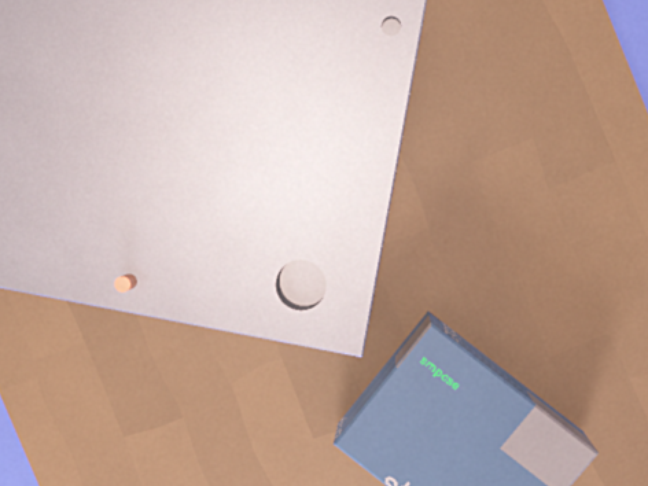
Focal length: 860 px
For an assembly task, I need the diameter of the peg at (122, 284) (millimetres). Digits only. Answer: 5
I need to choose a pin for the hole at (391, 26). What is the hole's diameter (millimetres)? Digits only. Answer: 6
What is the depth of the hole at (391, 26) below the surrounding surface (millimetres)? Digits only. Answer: 5
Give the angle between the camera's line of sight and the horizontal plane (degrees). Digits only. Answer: 83
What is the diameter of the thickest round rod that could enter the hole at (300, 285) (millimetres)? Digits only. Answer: 15
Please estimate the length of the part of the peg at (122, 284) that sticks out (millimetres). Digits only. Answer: 7
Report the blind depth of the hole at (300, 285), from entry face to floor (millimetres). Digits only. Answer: 10
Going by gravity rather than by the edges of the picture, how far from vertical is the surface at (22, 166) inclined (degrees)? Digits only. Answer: 90
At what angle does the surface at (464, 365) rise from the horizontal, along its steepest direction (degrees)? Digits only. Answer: 0
